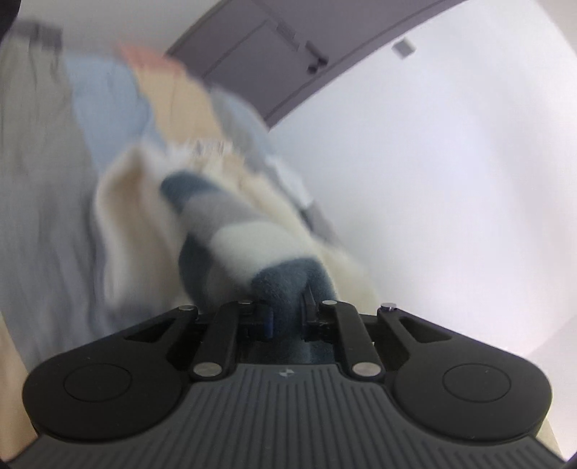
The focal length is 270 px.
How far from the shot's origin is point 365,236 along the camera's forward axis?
133.1 centimetres

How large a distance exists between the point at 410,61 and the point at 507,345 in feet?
5.976

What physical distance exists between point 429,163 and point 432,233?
1.142 feet

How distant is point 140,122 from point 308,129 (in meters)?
1.019

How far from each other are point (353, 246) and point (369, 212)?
0.626 feet

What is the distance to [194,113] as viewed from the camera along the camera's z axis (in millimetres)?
515

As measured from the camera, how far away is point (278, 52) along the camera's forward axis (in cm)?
117.3

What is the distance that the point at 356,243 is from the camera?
1.352m

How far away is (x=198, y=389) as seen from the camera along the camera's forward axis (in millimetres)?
53

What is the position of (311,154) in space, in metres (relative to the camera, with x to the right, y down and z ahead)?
(0.116, -0.378, 1.290)

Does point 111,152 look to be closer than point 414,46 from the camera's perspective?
Yes

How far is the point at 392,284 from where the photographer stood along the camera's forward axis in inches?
53.62

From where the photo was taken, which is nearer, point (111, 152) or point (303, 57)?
point (111, 152)

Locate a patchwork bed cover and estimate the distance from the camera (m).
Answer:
(108, 108), 0.304 m

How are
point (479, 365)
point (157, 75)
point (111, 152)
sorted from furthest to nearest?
point (157, 75), point (111, 152), point (479, 365)

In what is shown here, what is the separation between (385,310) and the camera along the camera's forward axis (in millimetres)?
100

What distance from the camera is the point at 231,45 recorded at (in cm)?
121.6

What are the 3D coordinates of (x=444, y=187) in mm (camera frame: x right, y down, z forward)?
(763, -220, 1165)
